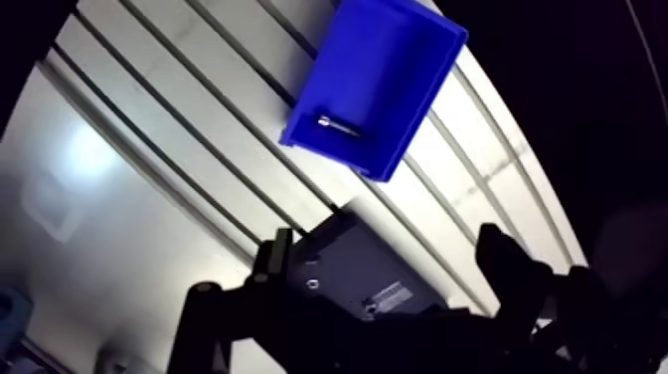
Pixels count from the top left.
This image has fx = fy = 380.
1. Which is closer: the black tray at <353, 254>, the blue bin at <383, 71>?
the blue bin
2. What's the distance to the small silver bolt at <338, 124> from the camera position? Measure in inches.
approx. 15.1 in
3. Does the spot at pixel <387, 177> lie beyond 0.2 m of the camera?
yes
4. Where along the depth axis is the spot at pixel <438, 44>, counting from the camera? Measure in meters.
approx. 0.310 m
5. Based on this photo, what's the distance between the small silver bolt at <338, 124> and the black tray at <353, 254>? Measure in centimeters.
approx. 16.3 cm
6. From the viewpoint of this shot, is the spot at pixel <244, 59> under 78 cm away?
yes
